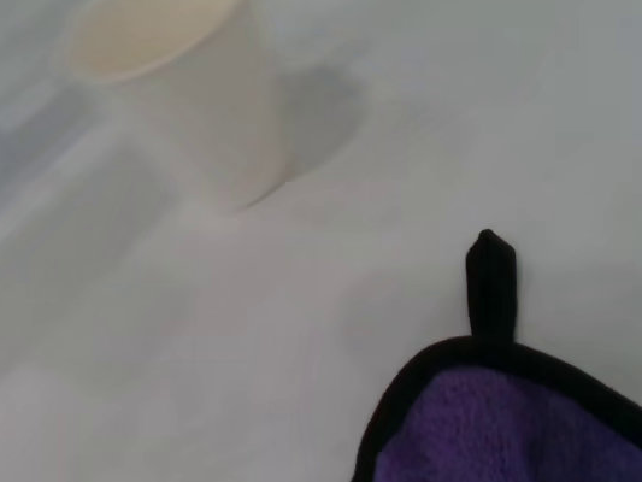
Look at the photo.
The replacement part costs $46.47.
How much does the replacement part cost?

$46.47

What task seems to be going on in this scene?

It isn't clear, but it may involve handling the cup or the purple cloth item on the pale surface.

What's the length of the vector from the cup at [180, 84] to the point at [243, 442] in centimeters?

12.0 centimetres

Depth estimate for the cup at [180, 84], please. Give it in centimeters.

24.6 centimetres

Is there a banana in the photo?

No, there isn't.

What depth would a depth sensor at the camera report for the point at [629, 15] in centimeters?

30.3 centimetres

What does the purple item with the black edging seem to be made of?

It seems to be made of soft, fuzzy fabric.

